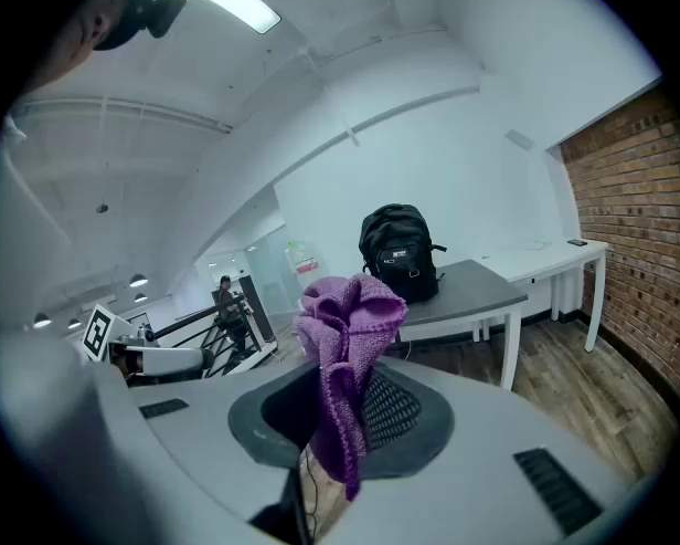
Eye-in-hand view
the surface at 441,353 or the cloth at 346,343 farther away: surface at 441,353
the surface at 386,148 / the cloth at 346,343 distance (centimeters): 159.3
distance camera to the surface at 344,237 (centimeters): 151.8
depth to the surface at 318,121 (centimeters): 130.6
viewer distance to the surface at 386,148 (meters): 1.191
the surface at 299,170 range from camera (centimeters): 155.4
